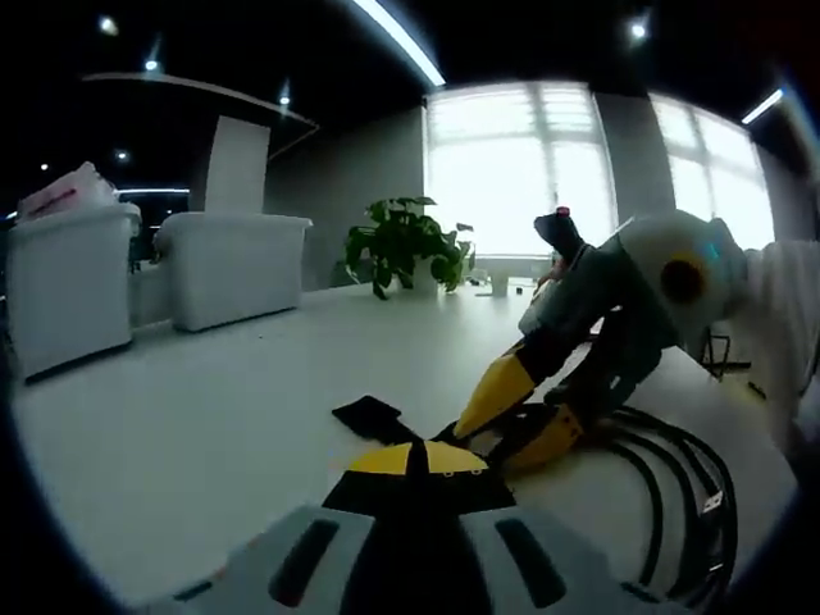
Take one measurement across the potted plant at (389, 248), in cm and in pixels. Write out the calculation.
Physical span ≈ 35.5 cm
Opposite edges: (343, 255), (455, 239)
Span in the image = √((455 − 343)² + (255 − 239)²) = 113 px
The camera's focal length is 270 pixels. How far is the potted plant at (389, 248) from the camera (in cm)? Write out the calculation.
Distance from the camera = focal length × physical span ÷ span in the image = 270 × 35.5 ÷ 113 = 84.8 cm
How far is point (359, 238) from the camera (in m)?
0.806
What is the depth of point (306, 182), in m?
3.163
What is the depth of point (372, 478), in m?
0.074
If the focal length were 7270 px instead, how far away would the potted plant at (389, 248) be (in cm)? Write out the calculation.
Distance from the camera = focal length × physical span ÷ span in the image = 7270 × 35.5 ÷ 113 = 2283.9 cm
